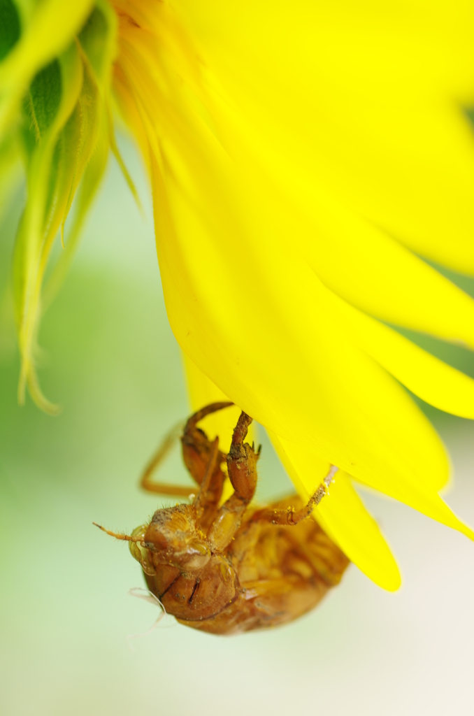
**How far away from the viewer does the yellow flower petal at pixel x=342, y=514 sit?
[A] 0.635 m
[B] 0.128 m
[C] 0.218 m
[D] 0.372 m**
B

